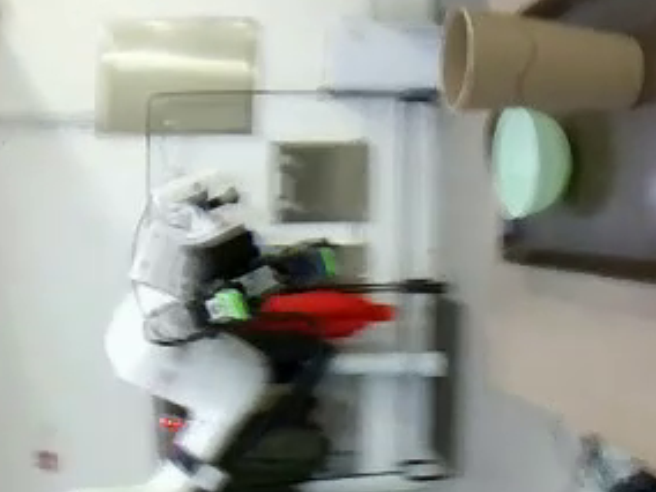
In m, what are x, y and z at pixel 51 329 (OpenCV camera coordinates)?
(-1.449, 0.394, 4.218)

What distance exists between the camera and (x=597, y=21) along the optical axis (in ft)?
2.474

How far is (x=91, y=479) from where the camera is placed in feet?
14.051

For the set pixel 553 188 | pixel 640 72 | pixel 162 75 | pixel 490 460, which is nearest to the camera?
pixel 640 72

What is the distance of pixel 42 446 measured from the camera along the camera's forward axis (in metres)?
4.236

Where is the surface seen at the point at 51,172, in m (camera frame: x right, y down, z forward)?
(-1.427, -0.409, 4.187)

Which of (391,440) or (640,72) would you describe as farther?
(391,440)

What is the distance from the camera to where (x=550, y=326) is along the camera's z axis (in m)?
0.876

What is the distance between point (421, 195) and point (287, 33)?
3.673 ft

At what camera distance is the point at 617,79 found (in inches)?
26.17

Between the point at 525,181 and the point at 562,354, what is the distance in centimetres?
19.0

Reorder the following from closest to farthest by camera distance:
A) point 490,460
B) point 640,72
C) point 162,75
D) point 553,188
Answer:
1. point 640,72
2. point 553,188
3. point 490,460
4. point 162,75

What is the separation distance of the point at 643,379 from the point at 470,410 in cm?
324.2

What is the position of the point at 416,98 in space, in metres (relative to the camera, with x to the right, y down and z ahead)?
(0.456, -0.794, 4.422)

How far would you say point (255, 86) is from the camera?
431.9 centimetres

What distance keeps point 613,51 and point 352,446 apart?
3.942m

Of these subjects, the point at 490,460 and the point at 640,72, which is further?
the point at 490,460

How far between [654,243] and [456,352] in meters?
3.446

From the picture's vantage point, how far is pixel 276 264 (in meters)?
0.866

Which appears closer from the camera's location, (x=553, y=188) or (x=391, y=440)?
(x=553, y=188)

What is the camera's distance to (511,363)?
3.239 ft

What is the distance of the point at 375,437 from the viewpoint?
4407 millimetres

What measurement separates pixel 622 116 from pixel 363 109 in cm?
375.0
